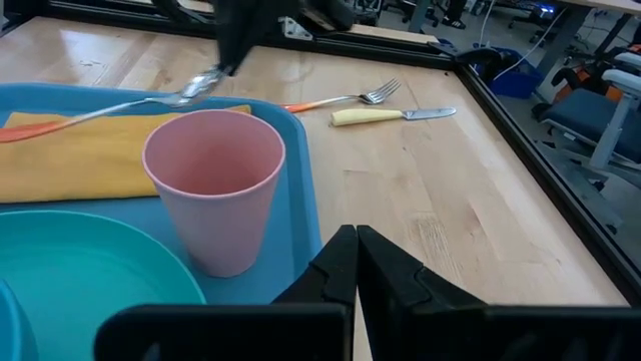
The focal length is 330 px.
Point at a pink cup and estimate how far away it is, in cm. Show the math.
Pixel: (214, 150)
Opposite edges: (192, 113), (260, 244)
Size in the image = √((260 - 192)² + (244 - 113)²) = 148 px
True size ≈ 10.5 cm
Distance = focal length × true size / size in the image = 330 × 10.5 / 148 = 23.4 cm
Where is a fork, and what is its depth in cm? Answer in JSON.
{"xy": [373, 98], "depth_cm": 49.3}
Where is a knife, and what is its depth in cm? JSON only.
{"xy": [346, 116], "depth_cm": 43.3}
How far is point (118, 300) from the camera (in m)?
0.22
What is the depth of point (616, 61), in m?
1.64
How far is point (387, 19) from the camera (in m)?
3.00
